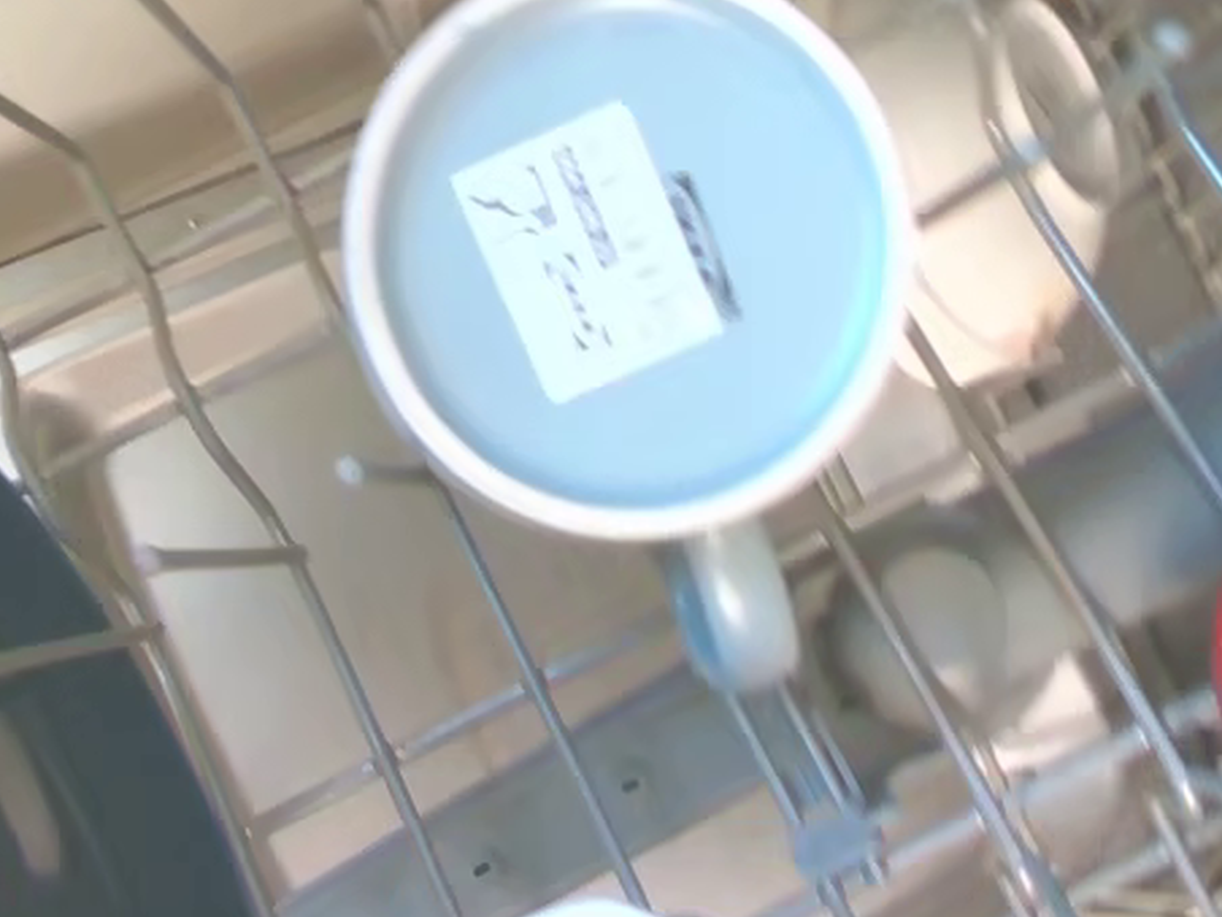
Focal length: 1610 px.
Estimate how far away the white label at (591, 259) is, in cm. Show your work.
Actual span: about 3.3 cm
Edges: (537, 139), (640, 368)
Apparent span = sqrt((640 - 537)^2 + (368 - 139)^2) = 251 px
Depth = focal length * actual span / apparent span = 1610 * 3.3 / 251 = 21.2 cm
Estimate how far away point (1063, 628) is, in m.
0.301
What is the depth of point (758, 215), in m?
0.214
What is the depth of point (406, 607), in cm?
60.5
